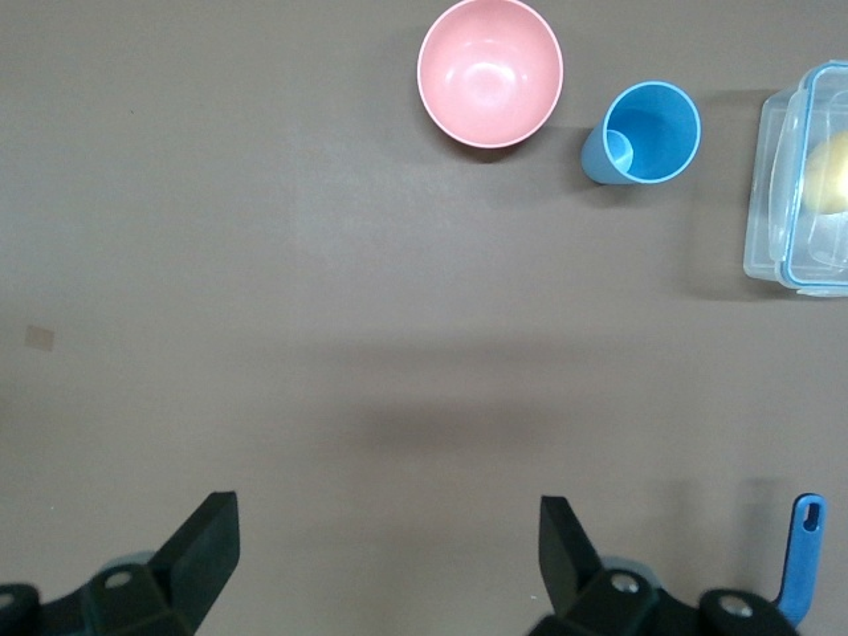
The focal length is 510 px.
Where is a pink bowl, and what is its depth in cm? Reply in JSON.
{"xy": [490, 58], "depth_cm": 50.2}
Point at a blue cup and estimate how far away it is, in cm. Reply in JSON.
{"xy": [645, 139], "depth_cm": 49.9}
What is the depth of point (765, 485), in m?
0.575
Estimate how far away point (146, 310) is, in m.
0.544
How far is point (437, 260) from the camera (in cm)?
54.1
